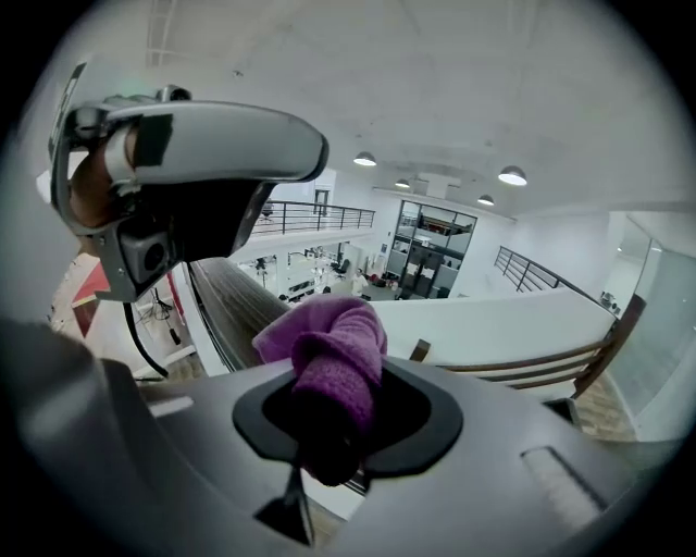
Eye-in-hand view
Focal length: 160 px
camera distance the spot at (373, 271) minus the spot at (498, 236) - 3.31 m
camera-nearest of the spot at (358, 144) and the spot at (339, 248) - the spot at (358, 144)
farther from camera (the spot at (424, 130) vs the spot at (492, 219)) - the spot at (492, 219)
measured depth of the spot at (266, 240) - 3.51 m
